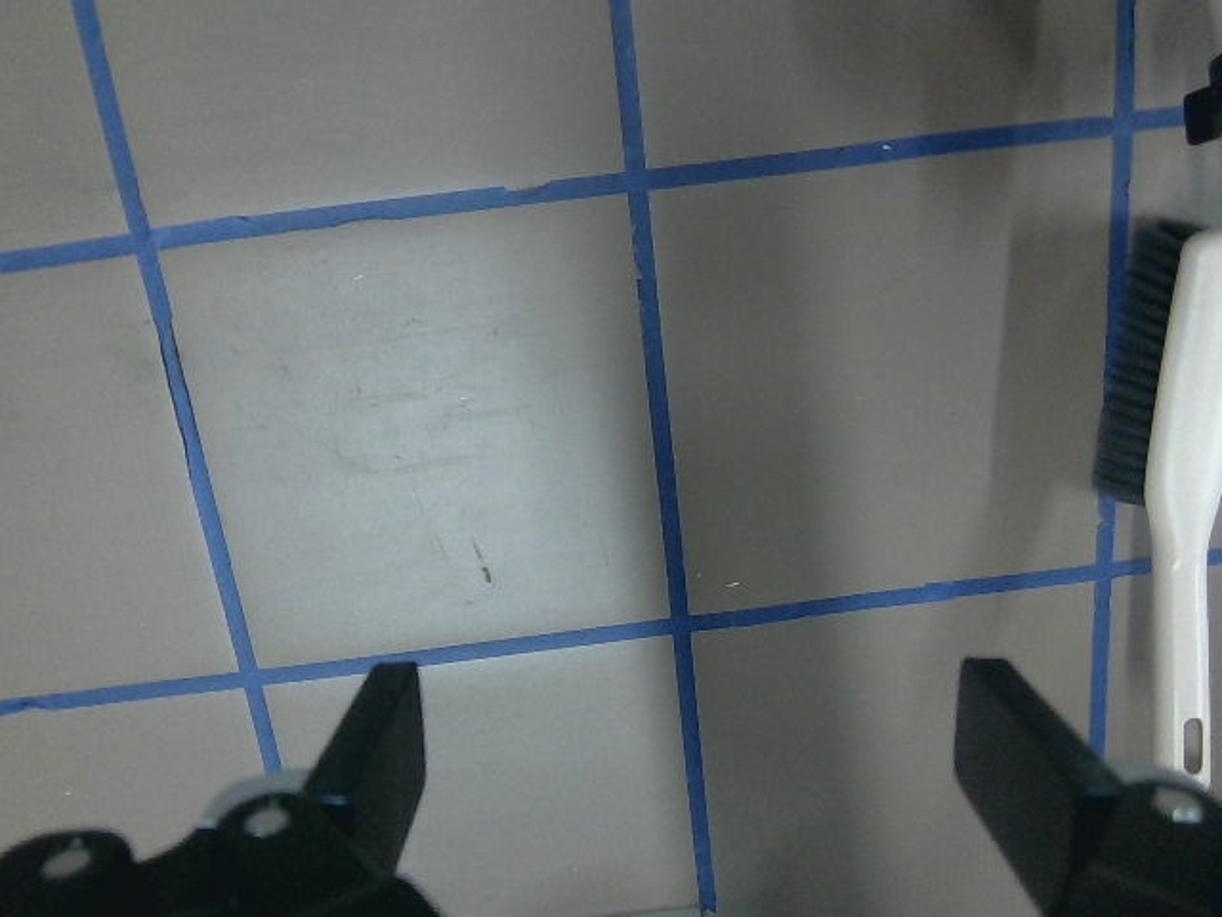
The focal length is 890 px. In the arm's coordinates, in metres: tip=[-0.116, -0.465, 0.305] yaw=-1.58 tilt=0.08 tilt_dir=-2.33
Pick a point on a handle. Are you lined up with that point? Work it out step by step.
Handle: pixel (1186, 438)
Going straight down, the gripper lands at: (625, 376)
Error right in the image: about 0.264 m
Error up in the image: about -0.029 m
Image right, in the arm's axes = (cos(yaw), sin(yaw)) = (cos(-1.58), sin(-1.58)) = (-0.009, -1.000)
Image up, in the arm's axes = (-sin(yaw), cos(yaw)) = (1.000, -0.009)
Move = error right * image right + error up * image up = 0.264 * (-0.009, -1.000) + (-0.029) * (1.000, -0.009) = (-0.031, -0.264) m
Goal = tip + move = (-0.116, -0.465) + (-0.031, -0.264) = (-0.147, -0.729) m
Length of the move = sqrt((-0.031)^2 + (-0.264)^2) = 0.266 m
Lined up (within 0.02 m)? 0.266 >= 0.02, so no
